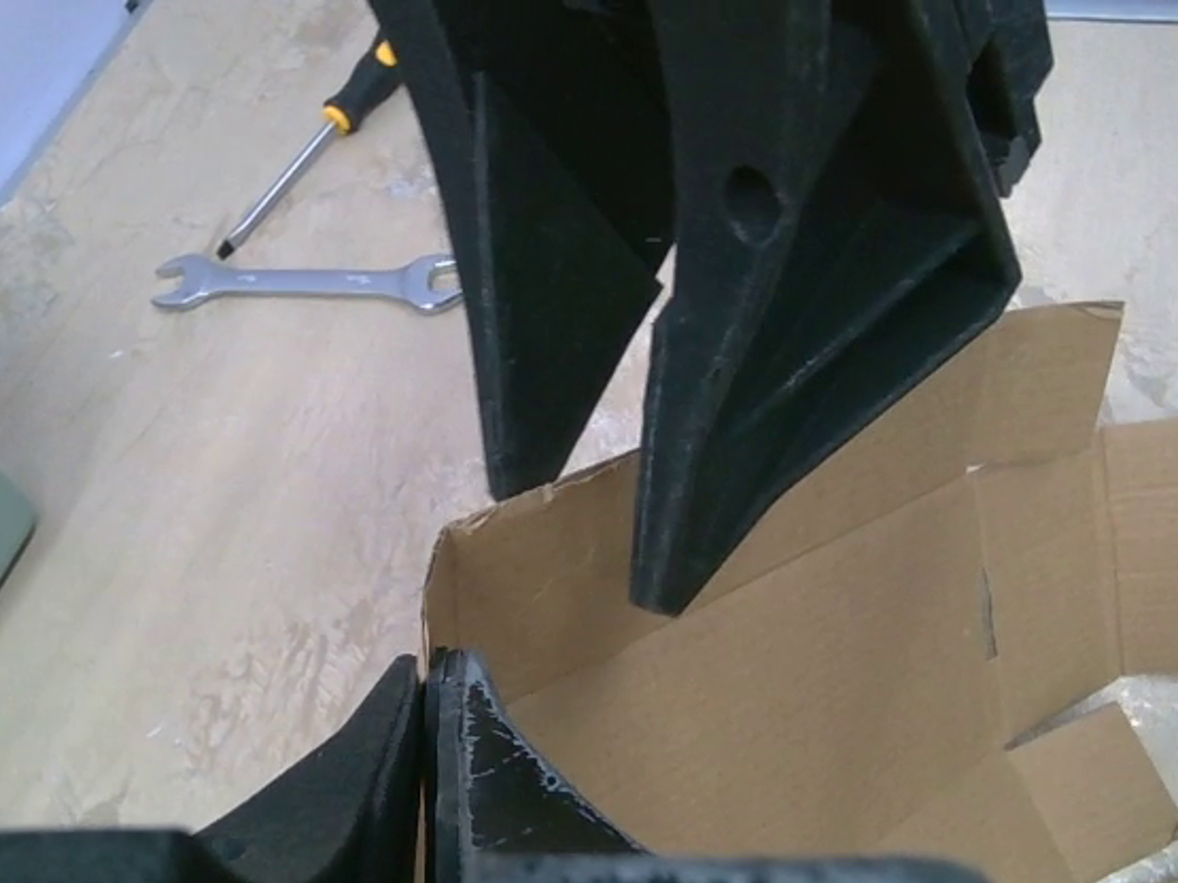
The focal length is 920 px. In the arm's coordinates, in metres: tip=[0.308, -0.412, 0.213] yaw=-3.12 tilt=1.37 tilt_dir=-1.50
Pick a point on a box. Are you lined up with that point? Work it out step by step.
Box: at (1009, 557)
Going straight down, the gripper lands at: (604, 864)
Gap right in the image ≈ 0.132 m
Gap up in the image ≈ 0.068 m
Image right, in the arm's axes = (cos(yaw), sin(yaw)) = (cos(-3.12), sin(-3.12)) = (-1.000, -0.022)
Image up, in the arm's axes = (-sin(yaw), cos(yaw)) = (0.022, -1.000)
Move = gap right × image right + gap up × image up = 0.132 × (-1.000, -0.022) + 0.068 × (0.022, -1.000) = (-0.131, -0.071) m
New position = tip + move = (0.308, -0.412) + (-0.131, -0.071) = (0.177, -0.483) m
Distance to move = √((-0.131)² + (-0.071)²) = 0.149 m
Lined up (within 0.02 m)? 0.149 ≥ 0.02, so no
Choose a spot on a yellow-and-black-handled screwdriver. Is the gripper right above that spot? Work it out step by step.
Yellow-and-black-handled screwdriver: at (372, 83)
Going straight down, the gripper lands at: (604, 864)
Gap right in the image ≈ -0.096 m
Gap up in the image ≈ 0.407 m
Image right, in the arm's axes = (cos(yaw), sin(yaw)) = (cos(-3.12), sin(-3.12)) = (-1.000, -0.022)
Image up, in the arm's axes = (-sin(yaw), cos(yaw)) = (0.022, -1.000)
Move = gap right × image right + gap up × image up = -0.096 × (-1.000, -0.022) + 0.407 × (0.022, -1.000) = (0.105, -0.405) m
New position = tip + move = (0.308, -0.412) + (0.105, -0.405) = (0.413, -0.817) m
Distance to move = √(0.105² + (-0.405)²) = 0.418 m
Lined up (within 0.02 m)? 0.418 ≥ 0.02, so no
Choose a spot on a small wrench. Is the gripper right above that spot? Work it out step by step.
Small wrench: at (202, 276)
Going straight down, the gripper lands at: (604, 864)
Gap right in the image ≈ -0.189 m
Gap up in the image ≈ 0.298 m
Image right, in the arm's axes = (cos(yaw), sin(yaw)) = (cos(-3.12), sin(-3.12)) = (-1.000, -0.022)
Image up, in the arm's axes = (-sin(yaw), cos(yaw)) = (0.022, -1.000)
Move = gap right × image right + gap up × image up = -0.189 × (-1.000, -0.022) + 0.298 × (0.022, -1.000) = (0.196, -0.294) m
New position = tip + move = (0.308, -0.412) + (0.196, -0.294) = (0.504, -0.706) m
Distance to move = √(0.196² + (-0.294)²) = 0.353 m
Lined up (within 0.02 m)? 0.353 ≥ 0.02, so no
